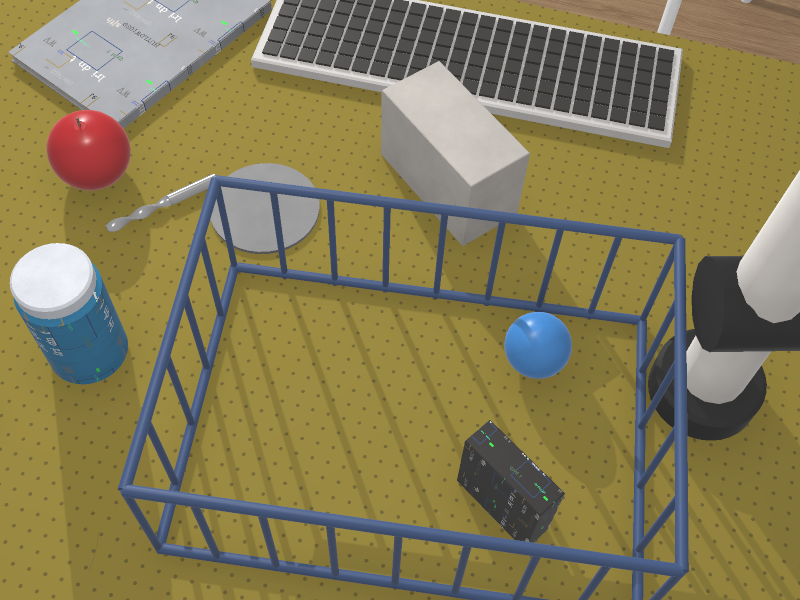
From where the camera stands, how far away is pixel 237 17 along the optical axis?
41.72 inches

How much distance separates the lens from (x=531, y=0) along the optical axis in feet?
7.997

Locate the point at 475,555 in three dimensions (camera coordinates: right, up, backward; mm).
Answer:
(59, -200, -781)

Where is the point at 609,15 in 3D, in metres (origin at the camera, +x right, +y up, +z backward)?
(0.507, 0.689, -2.417)

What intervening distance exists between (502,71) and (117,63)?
394mm

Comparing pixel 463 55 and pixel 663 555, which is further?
pixel 463 55

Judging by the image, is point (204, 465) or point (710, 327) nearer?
point (710, 327)

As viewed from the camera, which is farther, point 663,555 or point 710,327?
point 663,555

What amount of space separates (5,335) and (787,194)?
0.643m

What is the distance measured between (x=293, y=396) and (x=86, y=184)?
282 millimetres

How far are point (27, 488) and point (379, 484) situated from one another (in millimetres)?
282

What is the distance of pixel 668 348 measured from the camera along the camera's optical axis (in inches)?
33.08

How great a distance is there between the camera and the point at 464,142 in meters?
0.877

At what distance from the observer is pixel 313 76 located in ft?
3.373

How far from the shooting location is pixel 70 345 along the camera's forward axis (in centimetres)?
78.4

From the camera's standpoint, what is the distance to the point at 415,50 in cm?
103.5

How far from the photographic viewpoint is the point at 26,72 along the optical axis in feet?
3.375
